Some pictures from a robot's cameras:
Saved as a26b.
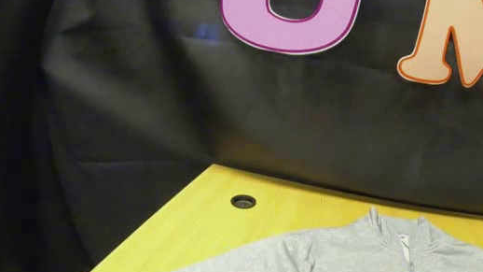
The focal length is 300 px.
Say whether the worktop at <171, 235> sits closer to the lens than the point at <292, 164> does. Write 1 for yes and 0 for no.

1

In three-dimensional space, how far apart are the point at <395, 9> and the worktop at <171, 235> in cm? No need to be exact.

60

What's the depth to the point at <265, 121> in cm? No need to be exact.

62

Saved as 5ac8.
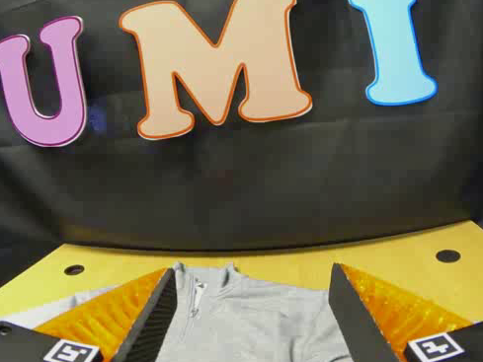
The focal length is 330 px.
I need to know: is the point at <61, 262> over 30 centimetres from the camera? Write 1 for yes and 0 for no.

1

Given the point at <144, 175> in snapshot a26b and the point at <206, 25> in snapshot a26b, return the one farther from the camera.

point at <144, 175> in snapshot a26b

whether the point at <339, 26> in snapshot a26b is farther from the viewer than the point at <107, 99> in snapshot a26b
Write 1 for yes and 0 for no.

0

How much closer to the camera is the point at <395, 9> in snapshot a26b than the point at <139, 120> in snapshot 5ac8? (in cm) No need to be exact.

15

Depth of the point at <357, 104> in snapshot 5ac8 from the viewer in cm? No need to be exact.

57

